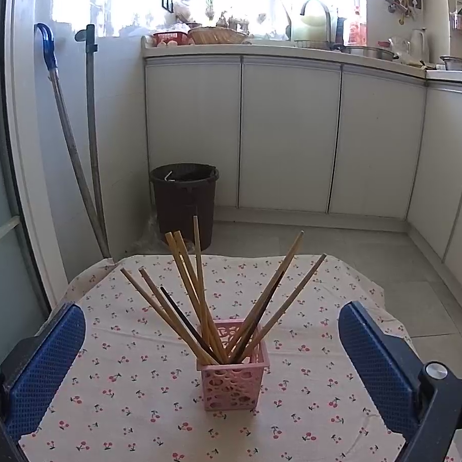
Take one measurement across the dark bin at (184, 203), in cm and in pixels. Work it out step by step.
Real size ≈ 21.9 cm
Opposite edges: (155, 201), (214, 208)
Size in pixels = sqrt((214 - 155)^2 + (208 - 201)^2) = 59 px
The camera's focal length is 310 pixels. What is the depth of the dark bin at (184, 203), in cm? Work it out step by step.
Distance = focal length * real size / size in pixels = 310 * 21.9 / 59 = 115.1 cm
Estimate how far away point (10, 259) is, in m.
0.421
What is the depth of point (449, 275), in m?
0.918
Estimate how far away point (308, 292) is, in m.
0.558
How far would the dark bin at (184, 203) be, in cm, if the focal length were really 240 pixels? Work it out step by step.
Distance = focal length * real size / size in pixels = 240 * 21.9 / 59 = 89.1 cm
